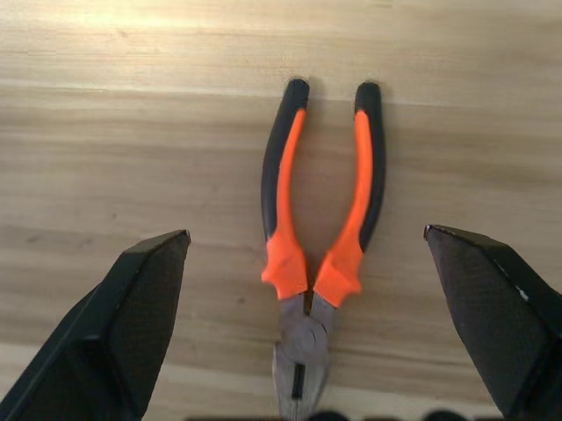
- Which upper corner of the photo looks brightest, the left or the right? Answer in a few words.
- The upper left corner
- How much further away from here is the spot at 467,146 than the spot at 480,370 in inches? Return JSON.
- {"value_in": 3.2}
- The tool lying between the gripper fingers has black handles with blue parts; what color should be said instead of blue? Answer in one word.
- Orange
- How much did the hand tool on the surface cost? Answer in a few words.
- Can't tell from the photo
